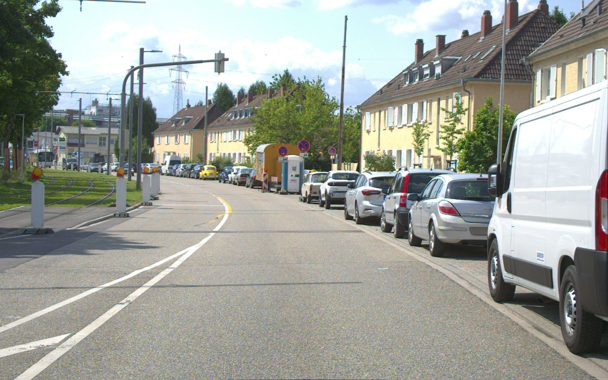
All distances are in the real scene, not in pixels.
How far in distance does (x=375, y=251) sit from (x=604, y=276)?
36.9ft

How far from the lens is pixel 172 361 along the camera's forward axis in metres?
8.31

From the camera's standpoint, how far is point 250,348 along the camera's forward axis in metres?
8.93

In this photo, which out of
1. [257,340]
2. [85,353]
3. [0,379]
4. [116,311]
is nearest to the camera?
[0,379]

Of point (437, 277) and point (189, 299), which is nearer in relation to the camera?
point (189, 299)

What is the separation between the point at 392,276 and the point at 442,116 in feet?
165

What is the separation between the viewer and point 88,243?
2066 centimetres

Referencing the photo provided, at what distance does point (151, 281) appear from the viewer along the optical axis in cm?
1397

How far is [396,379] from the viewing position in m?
7.66

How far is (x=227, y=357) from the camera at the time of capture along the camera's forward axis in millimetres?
8515

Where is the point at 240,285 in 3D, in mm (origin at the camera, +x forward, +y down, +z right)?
(13600, 1238, -773)

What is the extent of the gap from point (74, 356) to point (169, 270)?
7.02 m

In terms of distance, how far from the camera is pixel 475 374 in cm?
793

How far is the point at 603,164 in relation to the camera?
815cm

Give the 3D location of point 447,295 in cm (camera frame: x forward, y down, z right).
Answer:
(1264, 127, 170)

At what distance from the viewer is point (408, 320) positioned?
34.7 ft

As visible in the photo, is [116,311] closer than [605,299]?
No

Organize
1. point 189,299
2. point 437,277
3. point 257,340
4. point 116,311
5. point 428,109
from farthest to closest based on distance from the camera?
point 428,109 → point 437,277 → point 189,299 → point 116,311 → point 257,340

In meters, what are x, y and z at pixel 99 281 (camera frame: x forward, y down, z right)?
(13.98, 1.22, -2.61)

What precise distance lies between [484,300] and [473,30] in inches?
2565

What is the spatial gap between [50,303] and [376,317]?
3561 millimetres

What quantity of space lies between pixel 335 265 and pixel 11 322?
22.8ft
